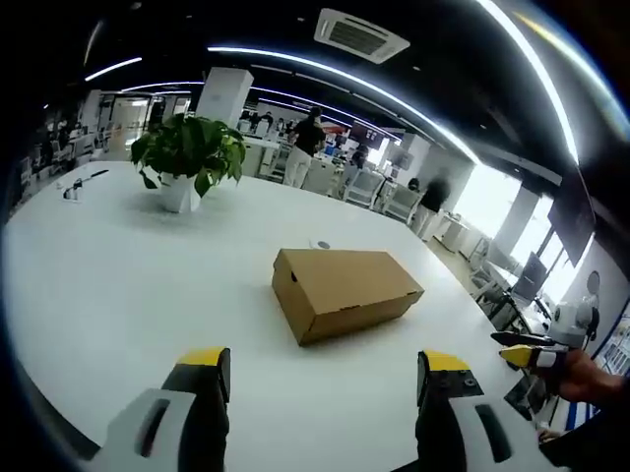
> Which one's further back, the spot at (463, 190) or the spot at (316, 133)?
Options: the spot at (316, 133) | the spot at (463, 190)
the spot at (463, 190)
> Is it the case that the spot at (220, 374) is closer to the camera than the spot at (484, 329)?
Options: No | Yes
Yes
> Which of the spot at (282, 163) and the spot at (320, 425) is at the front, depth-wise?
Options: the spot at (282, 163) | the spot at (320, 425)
the spot at (320, 425)
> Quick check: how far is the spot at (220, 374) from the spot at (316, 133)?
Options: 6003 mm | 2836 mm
2836 mm
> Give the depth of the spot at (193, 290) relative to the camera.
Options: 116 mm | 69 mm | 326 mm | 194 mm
326 mm
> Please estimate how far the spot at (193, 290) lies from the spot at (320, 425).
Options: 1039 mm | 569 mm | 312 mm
312 mm
